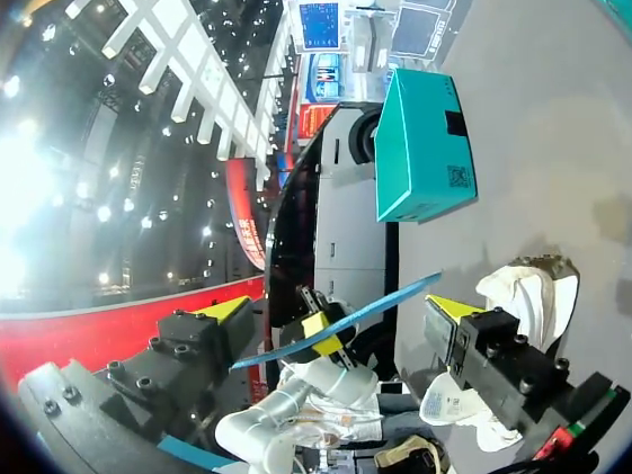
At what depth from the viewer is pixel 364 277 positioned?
2623 mm

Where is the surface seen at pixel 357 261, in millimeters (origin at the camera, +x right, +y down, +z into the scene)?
(460, 278, 2632)

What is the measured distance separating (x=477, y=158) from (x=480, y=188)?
0.197 feet

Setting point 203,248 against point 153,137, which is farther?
point 203,248

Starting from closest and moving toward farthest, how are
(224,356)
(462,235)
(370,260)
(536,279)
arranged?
(224,356) → (536,279) → (462,235) → (370,260)

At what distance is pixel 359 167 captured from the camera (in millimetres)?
2675

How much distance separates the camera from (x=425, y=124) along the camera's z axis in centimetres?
38.6

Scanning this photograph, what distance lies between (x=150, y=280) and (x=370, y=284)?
508.8 cm

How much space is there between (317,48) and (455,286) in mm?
7340

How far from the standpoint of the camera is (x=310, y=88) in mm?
6181

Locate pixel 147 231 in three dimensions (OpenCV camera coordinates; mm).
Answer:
(-3985, -30, 4603)

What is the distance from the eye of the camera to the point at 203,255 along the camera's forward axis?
6289 millimetres

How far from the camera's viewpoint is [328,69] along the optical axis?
5918mm

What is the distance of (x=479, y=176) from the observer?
35.5 centimetres

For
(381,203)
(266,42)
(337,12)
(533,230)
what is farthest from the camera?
(266,42)

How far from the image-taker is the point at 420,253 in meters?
0.713

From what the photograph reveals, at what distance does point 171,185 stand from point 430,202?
6.181 metres

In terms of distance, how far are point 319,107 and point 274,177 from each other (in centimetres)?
252.2

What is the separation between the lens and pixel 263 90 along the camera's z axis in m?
6.556

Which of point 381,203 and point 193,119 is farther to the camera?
point 193,119

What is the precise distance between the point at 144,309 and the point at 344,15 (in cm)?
871.4

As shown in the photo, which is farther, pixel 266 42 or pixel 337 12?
pixel 266 42

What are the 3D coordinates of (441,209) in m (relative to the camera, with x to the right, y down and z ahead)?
(0.297, -0.061, 0.513)
